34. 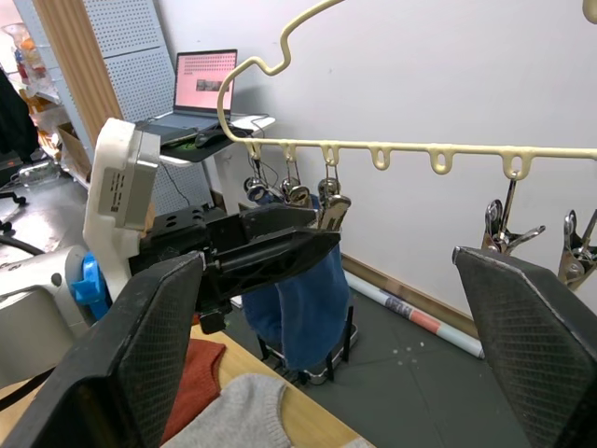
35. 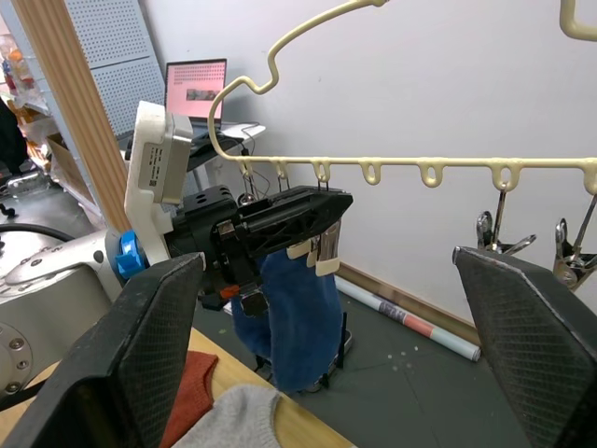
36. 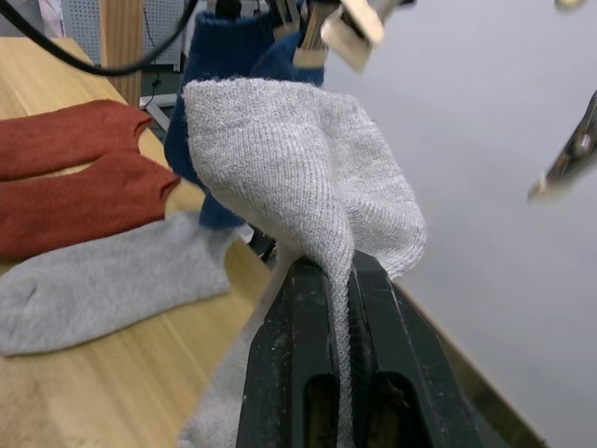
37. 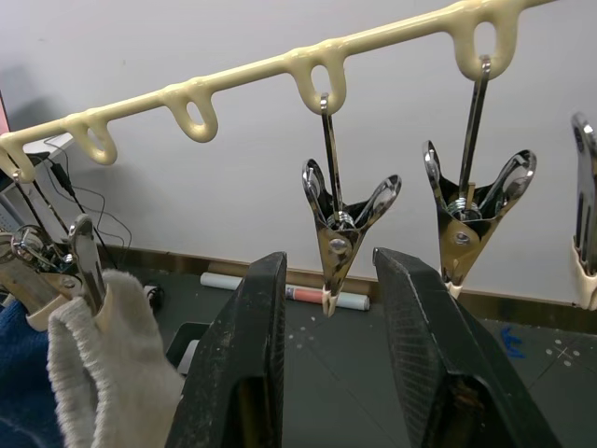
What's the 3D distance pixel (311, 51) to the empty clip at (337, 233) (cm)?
7.7 cm.
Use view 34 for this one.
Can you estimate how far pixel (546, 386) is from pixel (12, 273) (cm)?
21.2 cm.
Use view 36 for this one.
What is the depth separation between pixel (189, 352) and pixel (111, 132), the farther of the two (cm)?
11.4 cm.
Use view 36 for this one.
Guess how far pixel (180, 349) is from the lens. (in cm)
26.8 cm.
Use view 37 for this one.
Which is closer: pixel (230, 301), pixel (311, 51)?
Pixel (230, 301).
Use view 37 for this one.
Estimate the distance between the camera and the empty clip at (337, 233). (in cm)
16.7 cm.
